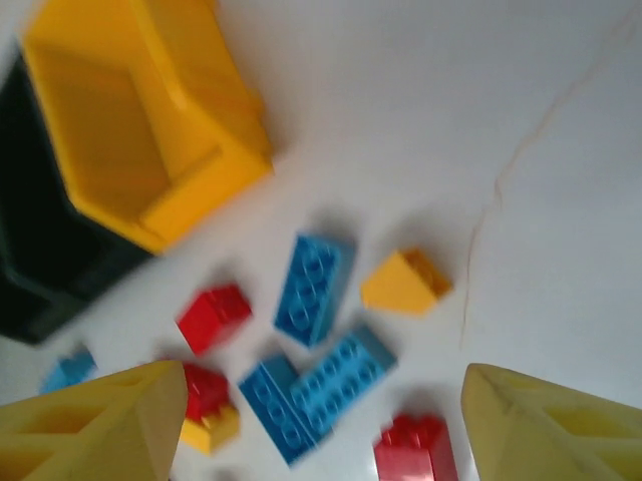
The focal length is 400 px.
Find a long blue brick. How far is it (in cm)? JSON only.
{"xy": [322, 261], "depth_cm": 22.5}
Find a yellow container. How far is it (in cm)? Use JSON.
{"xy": [152, 115], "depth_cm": 32.3}
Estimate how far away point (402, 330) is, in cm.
22.5
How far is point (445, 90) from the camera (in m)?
0.20
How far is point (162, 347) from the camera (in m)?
0.35
